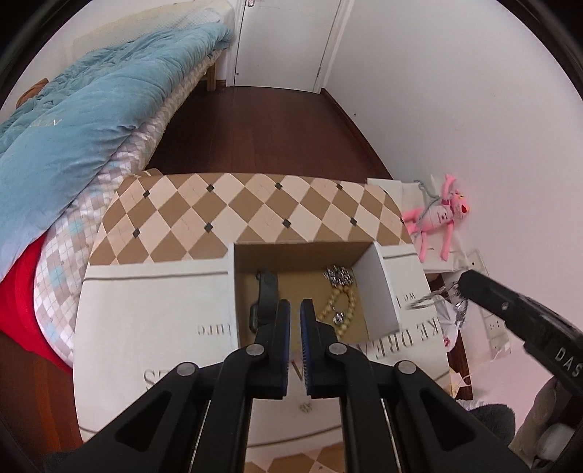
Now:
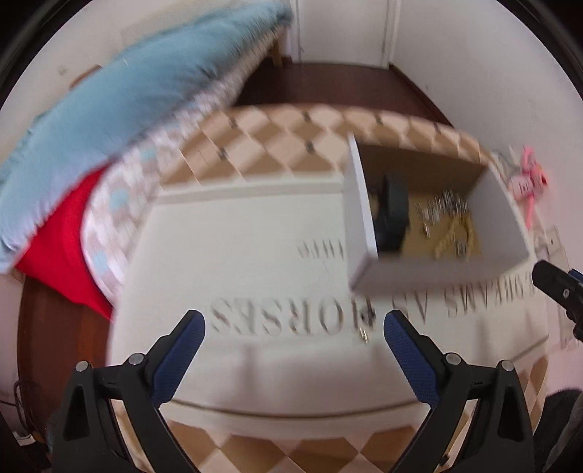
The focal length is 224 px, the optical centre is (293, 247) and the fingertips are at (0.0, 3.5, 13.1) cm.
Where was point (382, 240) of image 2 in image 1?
[255, 326]
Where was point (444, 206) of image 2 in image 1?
[328, 280]
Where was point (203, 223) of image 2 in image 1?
[124, 302]
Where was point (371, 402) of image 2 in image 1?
[266, 438]
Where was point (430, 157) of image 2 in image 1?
[305, 247]
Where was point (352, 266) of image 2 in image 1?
[234, 343]
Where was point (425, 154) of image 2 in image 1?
[299, 246]
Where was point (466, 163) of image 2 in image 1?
[348, 243]
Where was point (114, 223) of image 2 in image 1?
[57, 297]
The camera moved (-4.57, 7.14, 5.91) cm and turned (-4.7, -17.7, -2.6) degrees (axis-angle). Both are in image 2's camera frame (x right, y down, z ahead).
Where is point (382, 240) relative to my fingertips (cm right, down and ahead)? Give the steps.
Same point in image 1: (255, 326)
Lens distortion: too large to triangulate
Depth ≈ 18.0 cm
Right of the camera ≈ 7.6 cm
Down from the camera ≈ -0.6 cm
Offset = (right, down, depth) − fingertips = (7.6, -0.6, 18.0) − (0.0, 3.5, 13.1) = (7.6, -4.1, 4.9) cm
Between the fingers? no
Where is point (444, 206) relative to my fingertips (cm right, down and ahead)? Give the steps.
Same point in image 1: (328, 280)
Lens distortion: too large to triangulate
Depth ≈ 22.6 cm
Right of the camera ≈ 18.6 cm
Down from the camera ≈ -5.0 cm
Offset = (right, down, depth) − fingertips = (18.6, -5.0, 22.6) − (0.0, 3.5, 13.1) = (18.6, -8.5, 9.5) cm
Between the fingers? no
